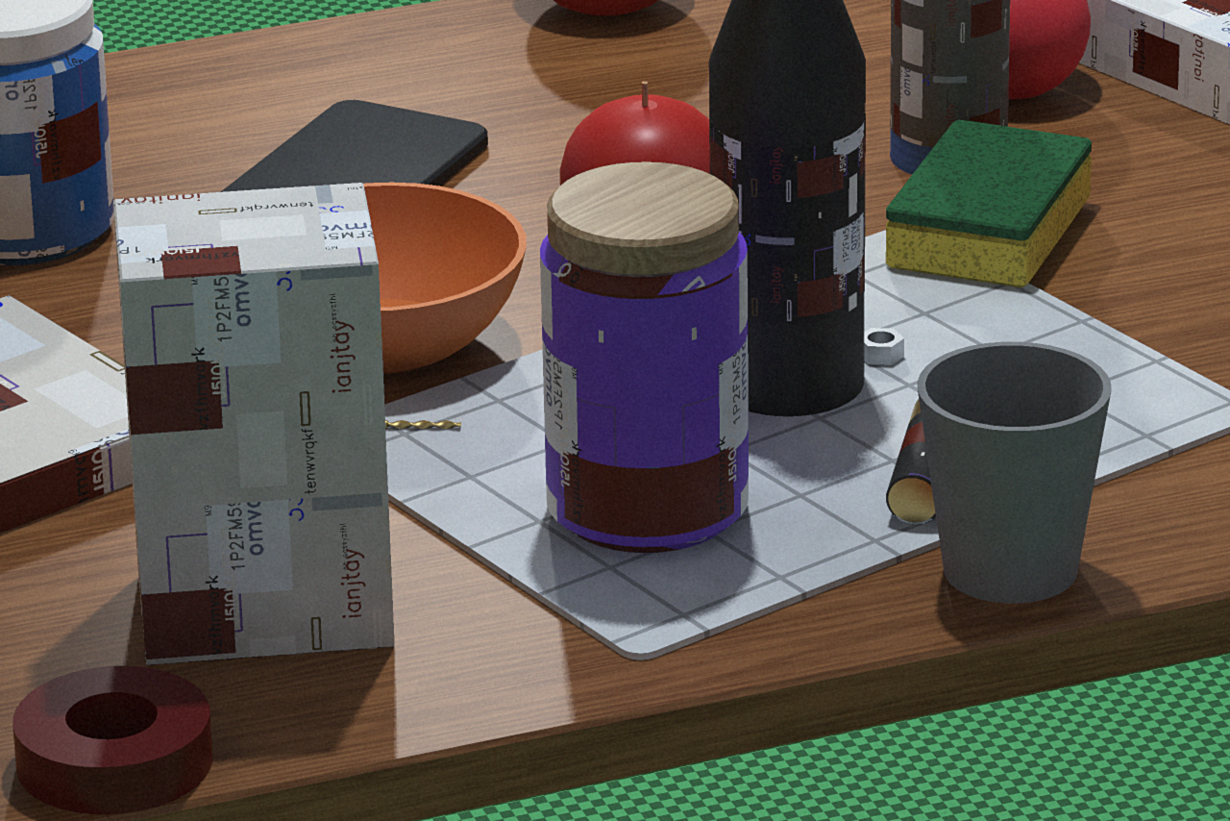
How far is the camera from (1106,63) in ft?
7.723

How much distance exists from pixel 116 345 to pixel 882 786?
1.470m

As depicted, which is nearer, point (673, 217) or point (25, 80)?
point (673, 217)

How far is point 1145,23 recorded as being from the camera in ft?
7.632

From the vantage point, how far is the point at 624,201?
6.368 ft

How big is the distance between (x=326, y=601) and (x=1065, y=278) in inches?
16.28

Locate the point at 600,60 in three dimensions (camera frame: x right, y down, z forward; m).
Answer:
(-0.007, -0.157, 2.381)

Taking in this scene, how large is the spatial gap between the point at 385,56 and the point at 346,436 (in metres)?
0.538

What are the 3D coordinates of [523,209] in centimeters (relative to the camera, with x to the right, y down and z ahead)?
(-3.9, -8.5, 224.5)

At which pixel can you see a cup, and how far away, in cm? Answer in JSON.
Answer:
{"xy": [1012, 464], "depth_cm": 190.5}

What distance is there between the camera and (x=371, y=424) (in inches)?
73.90

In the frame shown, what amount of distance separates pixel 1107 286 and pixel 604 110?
0.218 metres

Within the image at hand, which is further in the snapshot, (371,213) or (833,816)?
(833,816)

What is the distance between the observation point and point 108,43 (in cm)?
464.5

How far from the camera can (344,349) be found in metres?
1.862

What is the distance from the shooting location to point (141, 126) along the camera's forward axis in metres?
2.326

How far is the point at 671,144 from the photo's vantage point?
216.1 centimetres

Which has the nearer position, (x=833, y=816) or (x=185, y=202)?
(x=185, y=202)
